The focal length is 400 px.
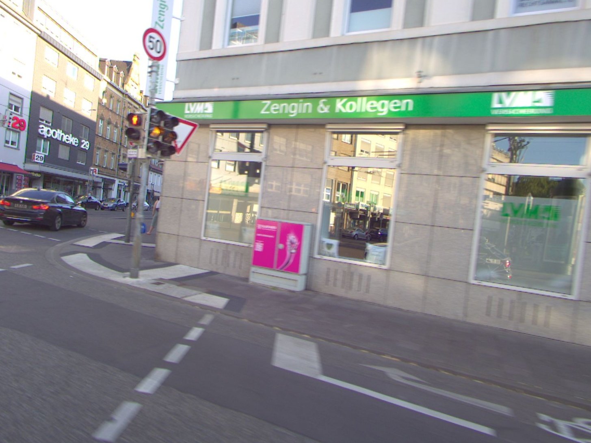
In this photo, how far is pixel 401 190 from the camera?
24.8 feet

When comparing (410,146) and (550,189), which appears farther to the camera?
(550,189)

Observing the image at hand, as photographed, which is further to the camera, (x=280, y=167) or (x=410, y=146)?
(x=280, y=167)

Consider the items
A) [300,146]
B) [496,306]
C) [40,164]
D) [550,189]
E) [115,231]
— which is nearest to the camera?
[496,306]

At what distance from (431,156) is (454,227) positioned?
126 centimetres

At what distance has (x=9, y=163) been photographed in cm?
3516

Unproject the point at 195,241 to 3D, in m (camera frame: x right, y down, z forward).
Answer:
(-2.35, 0.45, 9.28)

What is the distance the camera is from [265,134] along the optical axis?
951 centimetres

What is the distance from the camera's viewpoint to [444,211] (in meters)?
7.27

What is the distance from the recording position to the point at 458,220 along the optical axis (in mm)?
7208

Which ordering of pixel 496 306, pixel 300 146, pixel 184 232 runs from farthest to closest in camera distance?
pixel 184 232 > pixel 300 146 > pixel 496 306

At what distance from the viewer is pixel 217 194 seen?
9444 millimetres

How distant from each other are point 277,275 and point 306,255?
70 centimetres

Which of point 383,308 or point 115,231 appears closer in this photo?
point 383,308

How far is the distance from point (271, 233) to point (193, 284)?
6.06 ft

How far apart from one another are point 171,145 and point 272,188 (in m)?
2.27

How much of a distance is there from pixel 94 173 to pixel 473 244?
50922 millimetres

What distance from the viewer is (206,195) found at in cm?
916

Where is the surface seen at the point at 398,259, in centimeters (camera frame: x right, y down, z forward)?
(187, 67, 753)

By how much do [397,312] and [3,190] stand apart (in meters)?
40.1

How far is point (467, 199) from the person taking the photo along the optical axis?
7116 mm

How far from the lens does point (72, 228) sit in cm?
1593

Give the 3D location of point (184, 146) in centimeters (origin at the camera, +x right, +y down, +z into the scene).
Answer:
(-230, -149, 814)
